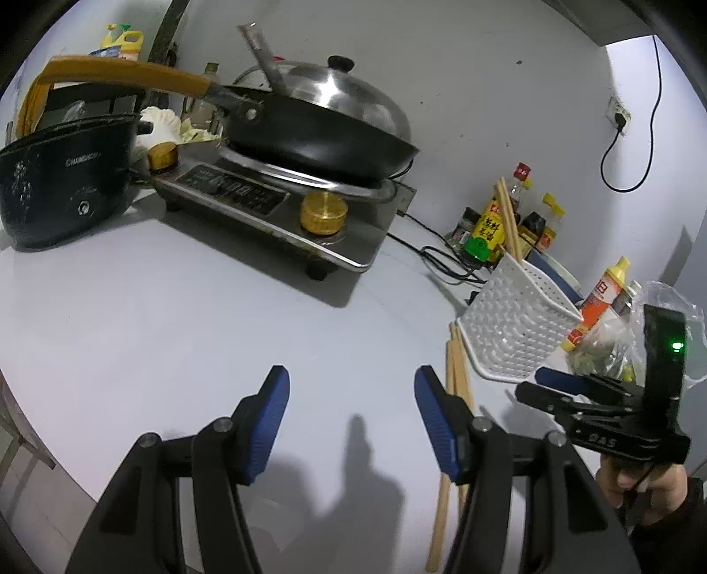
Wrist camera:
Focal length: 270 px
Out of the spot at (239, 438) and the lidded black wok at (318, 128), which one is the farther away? the lidded black wok at (318, 128)
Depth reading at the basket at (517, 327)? about 0.234m
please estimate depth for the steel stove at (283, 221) about 0.231m
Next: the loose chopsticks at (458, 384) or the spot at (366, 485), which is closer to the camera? the spot at (366, 485)
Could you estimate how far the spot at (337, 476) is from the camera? about 0.144m
